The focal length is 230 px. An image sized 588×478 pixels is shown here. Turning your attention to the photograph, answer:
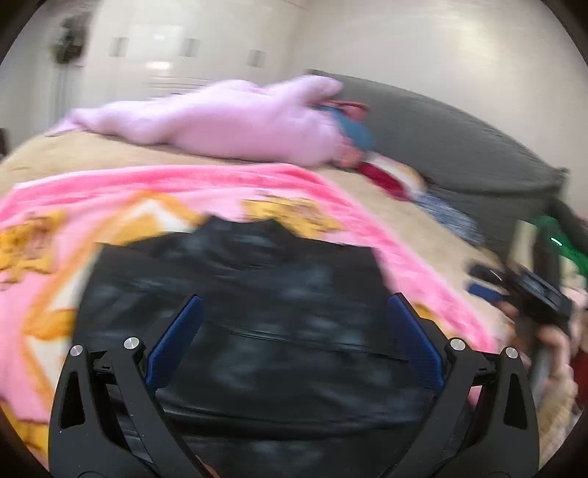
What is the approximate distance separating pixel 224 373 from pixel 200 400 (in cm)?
3.8

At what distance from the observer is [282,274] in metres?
0.296

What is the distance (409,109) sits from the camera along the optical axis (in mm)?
1144

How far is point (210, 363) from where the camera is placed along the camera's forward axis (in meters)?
0.181

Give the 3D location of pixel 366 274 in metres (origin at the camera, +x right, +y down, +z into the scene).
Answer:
(0.116, 0.065, 0.346)

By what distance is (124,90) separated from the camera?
1464 mm

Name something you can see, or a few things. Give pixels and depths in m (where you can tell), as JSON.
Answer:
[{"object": "pink blanket", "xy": [74, 191]}, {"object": "black leather jacket", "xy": [235, 294], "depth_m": 0.253}]

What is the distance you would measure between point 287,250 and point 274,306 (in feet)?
0.382

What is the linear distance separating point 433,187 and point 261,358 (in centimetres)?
125.0

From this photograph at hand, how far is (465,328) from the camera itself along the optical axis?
0.314 meters

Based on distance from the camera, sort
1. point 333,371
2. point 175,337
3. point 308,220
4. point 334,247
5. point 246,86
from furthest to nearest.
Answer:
1. point 246,86
2. point 308,220
3. point 334,247
4. point 333,371
5. point 175,337

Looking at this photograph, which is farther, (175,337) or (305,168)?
(305,168)

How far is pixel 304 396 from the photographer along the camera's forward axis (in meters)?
0.190

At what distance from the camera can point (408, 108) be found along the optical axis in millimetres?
1147

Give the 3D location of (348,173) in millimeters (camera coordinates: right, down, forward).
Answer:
(271, -299, 1062)

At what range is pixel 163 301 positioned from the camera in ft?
0.682

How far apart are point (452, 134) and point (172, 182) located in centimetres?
135.7

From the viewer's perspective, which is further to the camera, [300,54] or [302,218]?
[300,54]
